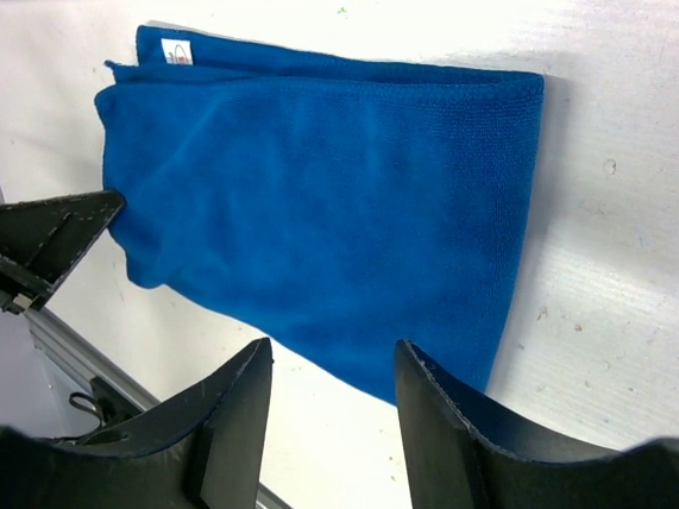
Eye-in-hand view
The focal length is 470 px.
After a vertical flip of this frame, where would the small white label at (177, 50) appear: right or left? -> Left.
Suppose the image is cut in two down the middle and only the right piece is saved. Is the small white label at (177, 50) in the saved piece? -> No.
